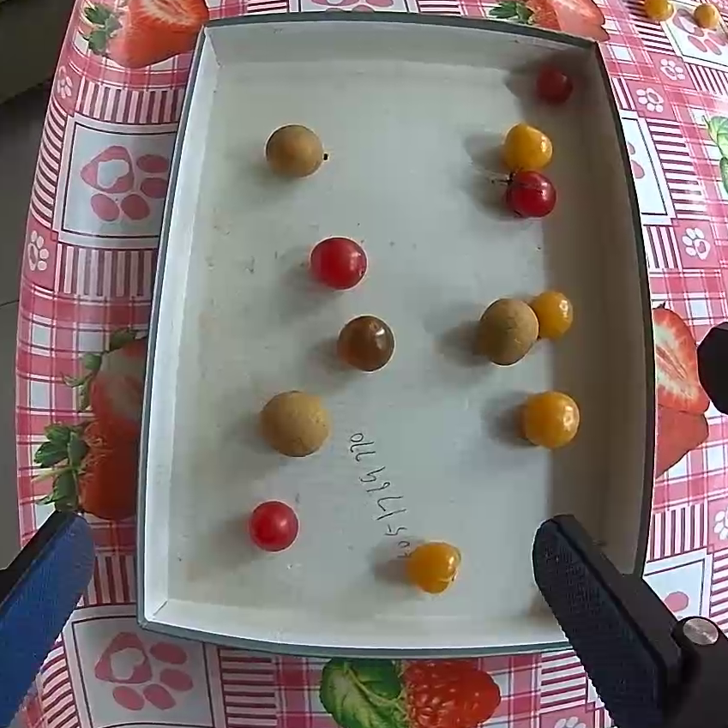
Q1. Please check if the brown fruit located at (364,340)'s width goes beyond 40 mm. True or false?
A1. false

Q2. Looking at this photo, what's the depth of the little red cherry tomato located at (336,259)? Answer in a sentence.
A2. The little red cherry tomato located at (336,259) sits about 220 mm away.

